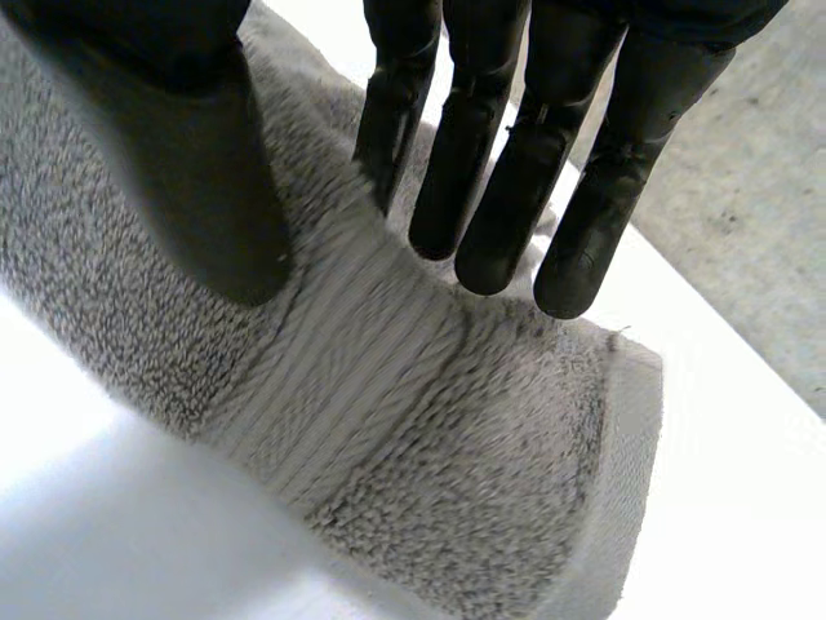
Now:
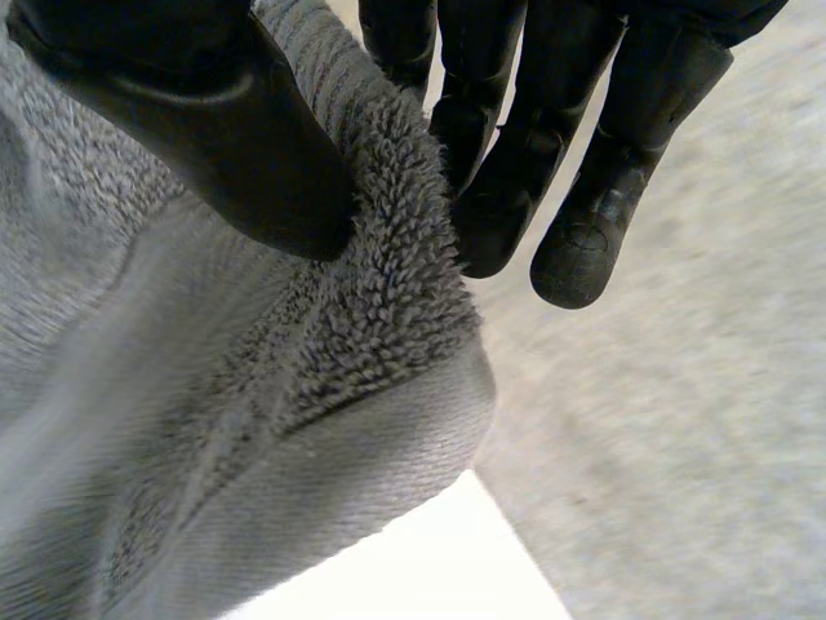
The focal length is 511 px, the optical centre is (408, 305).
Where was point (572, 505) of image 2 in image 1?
out of view
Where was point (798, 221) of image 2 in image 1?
out of view
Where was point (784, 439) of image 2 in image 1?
out of view
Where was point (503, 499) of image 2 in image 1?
[787, 360]
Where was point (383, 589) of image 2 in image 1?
[724, 458]
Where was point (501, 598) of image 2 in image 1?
out of view
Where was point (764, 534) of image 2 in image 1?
out of view
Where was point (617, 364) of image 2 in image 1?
out of view
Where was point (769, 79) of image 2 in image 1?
out of view
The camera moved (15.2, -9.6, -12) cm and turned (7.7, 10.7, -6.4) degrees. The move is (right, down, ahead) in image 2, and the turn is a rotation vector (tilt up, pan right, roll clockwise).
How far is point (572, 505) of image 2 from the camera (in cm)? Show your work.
Match in image 1: out of view, so can't triangulate
Estimated depth ≈ 65.8 cm
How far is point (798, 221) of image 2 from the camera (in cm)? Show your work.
Match in image 1: out of view, so can't triangulate
Estimated depth ≈ 54.1 cm
